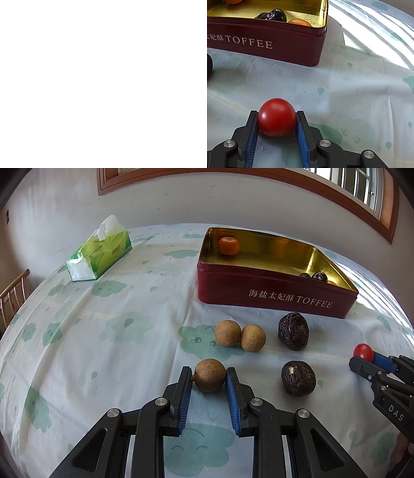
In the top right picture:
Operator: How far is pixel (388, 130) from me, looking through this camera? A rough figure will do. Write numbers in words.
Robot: one hundred thirty-nine millimetres
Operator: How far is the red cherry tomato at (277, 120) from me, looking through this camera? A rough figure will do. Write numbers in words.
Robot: one hundred millimetres
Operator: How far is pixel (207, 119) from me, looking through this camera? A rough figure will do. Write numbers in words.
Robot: one hundred ten millimetres
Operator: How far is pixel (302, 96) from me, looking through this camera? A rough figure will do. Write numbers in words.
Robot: one hundred forty-six millimetres
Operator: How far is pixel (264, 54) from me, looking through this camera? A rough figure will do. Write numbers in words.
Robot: one hundred sixty-seven millimetres
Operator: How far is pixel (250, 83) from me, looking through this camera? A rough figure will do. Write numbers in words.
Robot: one hundred forty-four millimetres
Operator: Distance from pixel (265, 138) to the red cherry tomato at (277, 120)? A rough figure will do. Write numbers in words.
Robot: twenty-seven millimetres
